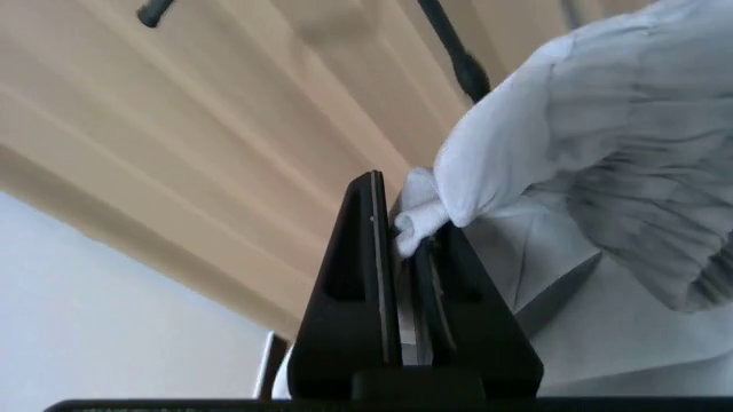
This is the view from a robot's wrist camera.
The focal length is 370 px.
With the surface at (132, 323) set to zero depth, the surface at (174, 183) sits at -17cm.
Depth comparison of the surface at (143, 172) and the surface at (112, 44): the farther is the surface at (143, 172).
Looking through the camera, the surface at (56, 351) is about 102cm away.
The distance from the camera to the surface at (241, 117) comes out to 81cm.
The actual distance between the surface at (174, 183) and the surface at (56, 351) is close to 57cm.
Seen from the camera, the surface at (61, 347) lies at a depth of 104cm.
